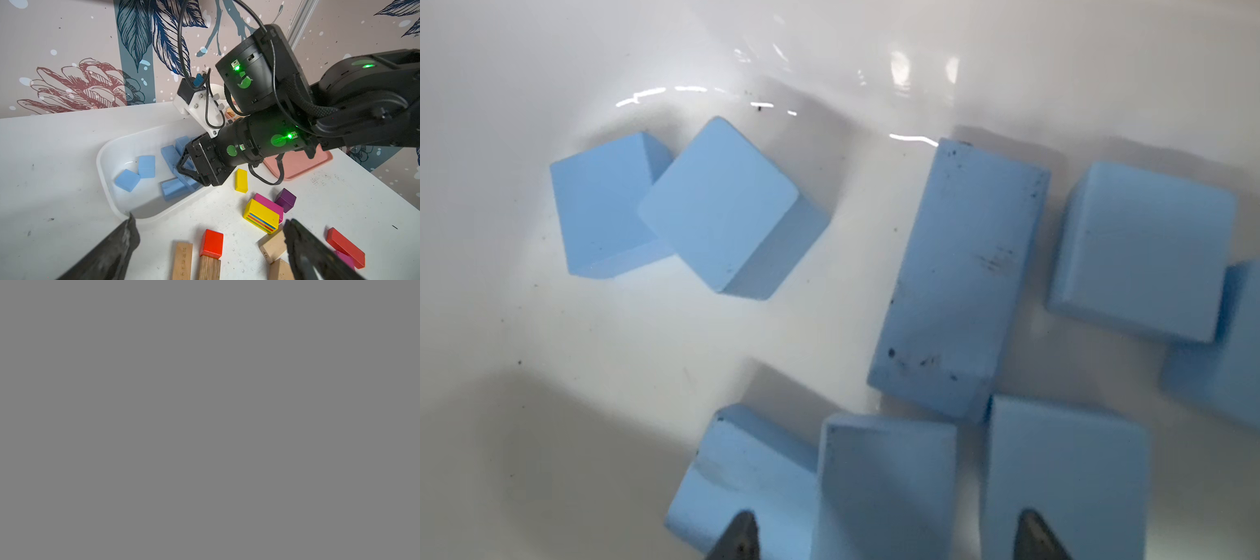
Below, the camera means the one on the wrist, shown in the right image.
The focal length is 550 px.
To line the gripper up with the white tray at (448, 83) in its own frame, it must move 5.8cm up.
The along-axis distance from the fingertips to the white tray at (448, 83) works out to 6.7cm.
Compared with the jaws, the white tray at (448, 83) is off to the left.
